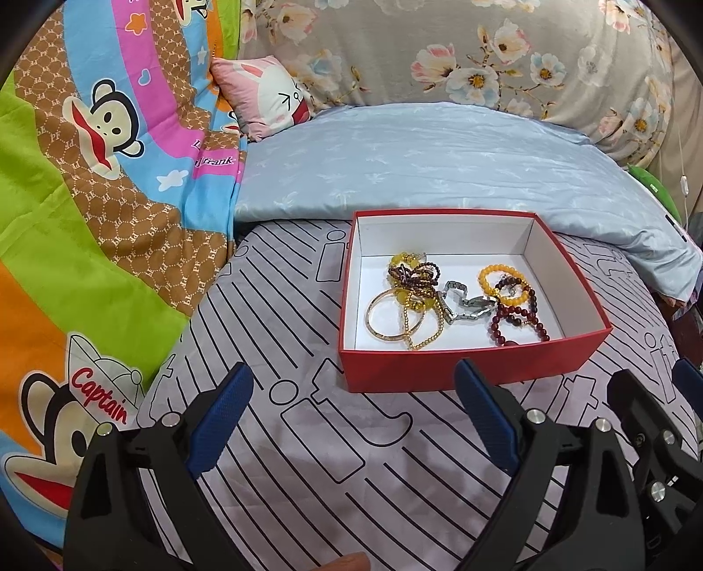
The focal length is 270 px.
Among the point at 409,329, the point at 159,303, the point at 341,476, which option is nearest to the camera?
the point at 341,476

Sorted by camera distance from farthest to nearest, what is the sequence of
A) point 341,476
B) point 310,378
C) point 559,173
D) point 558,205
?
point 559,173, point 558,205, point 310,378, point 341,476

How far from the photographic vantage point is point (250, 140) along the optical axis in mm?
736

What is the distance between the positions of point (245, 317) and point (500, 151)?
0.655 m

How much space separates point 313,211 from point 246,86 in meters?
0.644

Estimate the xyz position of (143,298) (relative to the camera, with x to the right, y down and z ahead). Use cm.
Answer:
(-27.5, 1.7, 27.9)

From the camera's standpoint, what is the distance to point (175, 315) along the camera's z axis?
1.074 ft

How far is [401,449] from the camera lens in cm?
17.5

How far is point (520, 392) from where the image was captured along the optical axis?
7.43 inches

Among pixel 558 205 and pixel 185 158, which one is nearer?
pixel 558 205

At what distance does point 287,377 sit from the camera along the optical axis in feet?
0.748

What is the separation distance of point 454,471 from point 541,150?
2.730 feet

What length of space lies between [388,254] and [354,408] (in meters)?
0.194

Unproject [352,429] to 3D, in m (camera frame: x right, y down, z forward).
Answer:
(0.001, 0.113, 0.191)

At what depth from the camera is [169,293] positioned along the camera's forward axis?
34.0 centimetres

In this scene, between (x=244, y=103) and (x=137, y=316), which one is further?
(x=244, y=103)

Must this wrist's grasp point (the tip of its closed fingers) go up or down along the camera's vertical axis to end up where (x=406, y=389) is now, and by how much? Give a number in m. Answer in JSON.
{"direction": "down", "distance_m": 0.049}

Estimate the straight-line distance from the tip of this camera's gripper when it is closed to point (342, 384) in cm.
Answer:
10.3

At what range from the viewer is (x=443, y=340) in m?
0.239

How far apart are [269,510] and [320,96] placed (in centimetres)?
122.9

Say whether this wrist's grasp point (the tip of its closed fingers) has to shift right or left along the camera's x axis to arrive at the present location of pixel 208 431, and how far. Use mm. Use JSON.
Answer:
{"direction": "left", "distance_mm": 43}

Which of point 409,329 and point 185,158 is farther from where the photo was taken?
point 185,158

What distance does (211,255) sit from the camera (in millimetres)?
383

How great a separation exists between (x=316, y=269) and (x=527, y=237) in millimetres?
278

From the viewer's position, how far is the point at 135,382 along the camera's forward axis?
215mm

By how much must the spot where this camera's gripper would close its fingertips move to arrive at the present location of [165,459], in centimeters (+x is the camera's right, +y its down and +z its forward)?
(-4.7, 1.0, -8.5)

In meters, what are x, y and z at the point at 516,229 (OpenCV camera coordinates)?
(0.207, -0.070, 0.290)
